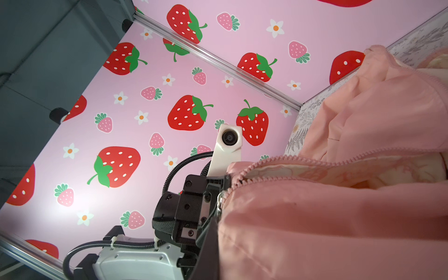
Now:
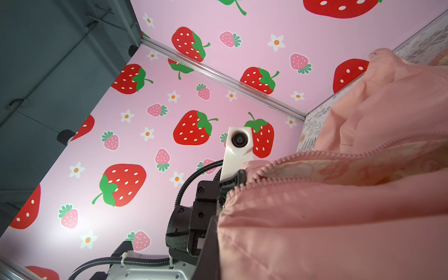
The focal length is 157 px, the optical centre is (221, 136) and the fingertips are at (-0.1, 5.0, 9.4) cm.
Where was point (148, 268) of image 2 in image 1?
[135, 251]
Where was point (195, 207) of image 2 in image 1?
[182, 199]
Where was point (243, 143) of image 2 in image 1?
[233, 141]
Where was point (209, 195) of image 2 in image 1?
[196, 189]
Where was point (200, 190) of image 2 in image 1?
[188, 184]
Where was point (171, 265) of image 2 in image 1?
[156, 248]
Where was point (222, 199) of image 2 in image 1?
[208, 194]
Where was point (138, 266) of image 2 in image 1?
[126, 249]
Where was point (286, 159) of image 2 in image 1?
[266, 162]
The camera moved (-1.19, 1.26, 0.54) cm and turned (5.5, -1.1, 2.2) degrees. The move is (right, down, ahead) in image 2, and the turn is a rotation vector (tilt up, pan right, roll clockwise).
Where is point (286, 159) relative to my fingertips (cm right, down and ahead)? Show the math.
Match in image 1: (266, 162)
Lens distortion: small
Corrected for the turn = (266, 162) rotated by (-5.5, 1.1, -2.2) degrees = (272, 176)
Shift in y = 176 − 159 = 17 px
Pixels from centre = 176 − 136 = 40 px
Depth = (focal length × move down − pixels from centre × move ahead) / shift = (157 × 1.26 − 40 × 0.54) / 17 = (197.82 − 21.6) / 17 = 176.22 / 17 = 10.4 cm
Right of the camera = (x − centre x) × depth / focal length = (286 − 221) × 10.4 / 157 = 4.3 cm
Down from the camera = (y − centre y) × depth / focal length = (159 − 136) × 10.4 / 157 = 1.5 cm
From the fingertips = (right, down, depth) − fingertips = (4.3, 1.5, 10.4) − (-0.1, 5.0, 9.4) = (4.4, -3.5, 1.0) cm
If I closed now, would that point be between the fingertips? no
